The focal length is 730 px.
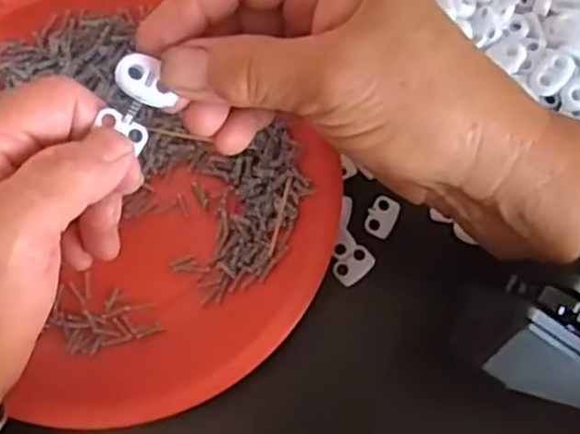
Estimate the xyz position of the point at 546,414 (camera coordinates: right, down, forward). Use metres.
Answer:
(0.124, 0.095, 0.353)

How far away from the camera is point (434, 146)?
0.741 feet

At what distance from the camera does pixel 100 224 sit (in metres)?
0.265

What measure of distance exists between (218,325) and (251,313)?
0.051 ft

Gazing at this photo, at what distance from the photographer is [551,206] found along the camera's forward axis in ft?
0.762

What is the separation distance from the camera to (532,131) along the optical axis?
0.756ft

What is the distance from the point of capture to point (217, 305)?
1.037 ft

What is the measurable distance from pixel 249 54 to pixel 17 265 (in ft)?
0.316

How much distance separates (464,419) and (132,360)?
18.0 centimetres

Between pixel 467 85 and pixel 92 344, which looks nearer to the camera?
pixel 467 85

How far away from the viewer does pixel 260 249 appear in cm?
31.7

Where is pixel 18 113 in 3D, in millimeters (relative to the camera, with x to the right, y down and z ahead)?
(-87, -33, 232)

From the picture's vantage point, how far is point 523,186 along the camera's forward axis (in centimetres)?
23.2

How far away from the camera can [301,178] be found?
12.38 inches

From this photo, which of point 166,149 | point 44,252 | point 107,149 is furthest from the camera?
point 166,149

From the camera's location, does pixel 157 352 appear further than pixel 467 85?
Yes

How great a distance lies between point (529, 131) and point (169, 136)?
0.165 meters

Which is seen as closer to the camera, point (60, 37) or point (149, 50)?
point (149, 50)

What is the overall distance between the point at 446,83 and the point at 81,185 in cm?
11.7

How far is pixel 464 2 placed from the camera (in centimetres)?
34.3

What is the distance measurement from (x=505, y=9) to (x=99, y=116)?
20.1 centimetres

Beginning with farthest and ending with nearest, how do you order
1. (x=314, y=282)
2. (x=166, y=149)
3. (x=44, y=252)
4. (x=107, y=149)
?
(x=166, y=149)
(x=314, y=282)
(x=107, y=149)
(x=44, y=252)

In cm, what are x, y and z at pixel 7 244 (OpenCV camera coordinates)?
(-8.1, 0.8, 20.8)
